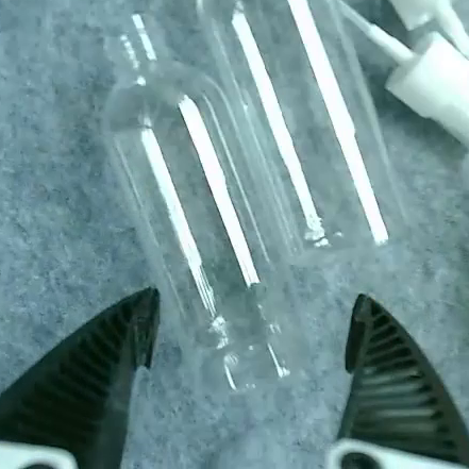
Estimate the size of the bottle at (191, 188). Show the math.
Actual size ~ 14.0 cm
Edge pixels: (133, 15), (258, 386)
Apparent size = sqrt((258 - 133)**2 + (386 - 15)**2) = 391 px
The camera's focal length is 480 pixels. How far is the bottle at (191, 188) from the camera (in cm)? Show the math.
Depth = focal length * actual size / apparent size = 480 * 14.0 / 391 = 17.2 cm
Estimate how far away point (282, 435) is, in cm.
17.7
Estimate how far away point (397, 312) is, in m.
0.18
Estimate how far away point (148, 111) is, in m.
0.17
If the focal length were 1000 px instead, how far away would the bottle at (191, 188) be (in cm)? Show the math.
Depth = focal length * actual size / apparent size = 1000 * 14.0 / 391 = 35.8 cm
